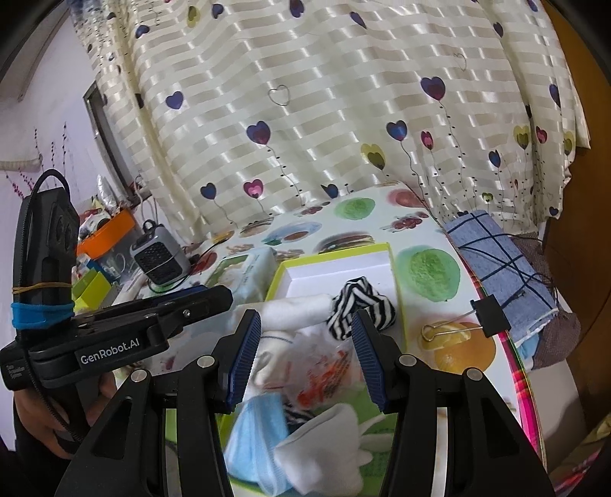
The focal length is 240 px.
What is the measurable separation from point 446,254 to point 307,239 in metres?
0.247

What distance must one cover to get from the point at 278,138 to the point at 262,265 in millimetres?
369

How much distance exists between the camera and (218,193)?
0.578 m

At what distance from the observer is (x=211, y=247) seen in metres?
0.568

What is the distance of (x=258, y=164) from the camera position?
1.844 feet

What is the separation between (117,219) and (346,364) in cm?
84.2

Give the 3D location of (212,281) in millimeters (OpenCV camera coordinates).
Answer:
(-118, 32, 288)

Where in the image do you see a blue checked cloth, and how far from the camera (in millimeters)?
[497,260], 402 millimeters

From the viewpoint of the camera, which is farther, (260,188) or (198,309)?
(260,188)

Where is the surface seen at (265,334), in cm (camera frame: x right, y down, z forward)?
(-3.6, 7.2, 20.9)

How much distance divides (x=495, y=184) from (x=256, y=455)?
748mm

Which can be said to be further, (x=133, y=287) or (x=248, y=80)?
(x=133, y=287)

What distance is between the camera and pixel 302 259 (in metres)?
0.328

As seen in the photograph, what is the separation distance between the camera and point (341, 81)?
0.408 metres

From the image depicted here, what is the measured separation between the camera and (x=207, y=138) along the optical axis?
1.671 feet

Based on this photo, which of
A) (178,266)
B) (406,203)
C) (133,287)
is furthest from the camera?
(133,287)

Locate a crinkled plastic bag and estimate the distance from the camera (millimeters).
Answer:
(325, 371), 177 millimeters

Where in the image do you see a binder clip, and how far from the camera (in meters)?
(489,314), 0.181 meters

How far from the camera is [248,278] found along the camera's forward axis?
28.1 centimetres

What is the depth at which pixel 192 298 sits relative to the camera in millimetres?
136

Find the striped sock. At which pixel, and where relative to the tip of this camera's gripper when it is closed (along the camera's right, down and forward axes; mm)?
(363, 302), offset (57, 9, 95)

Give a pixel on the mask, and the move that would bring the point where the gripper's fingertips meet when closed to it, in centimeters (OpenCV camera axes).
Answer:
(256, 440), offset (-3.4, 9.0, -0.6)
